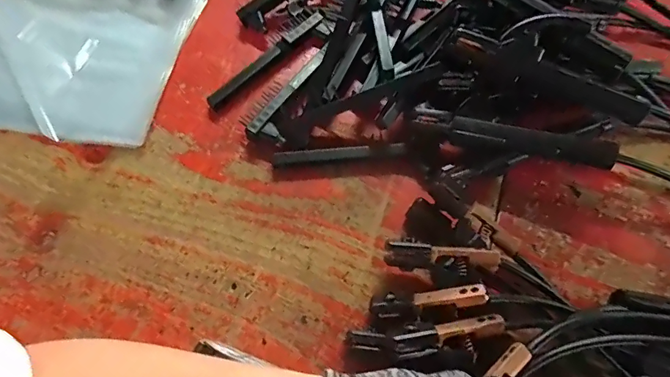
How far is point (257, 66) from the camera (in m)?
0.510
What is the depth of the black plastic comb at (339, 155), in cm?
47.4
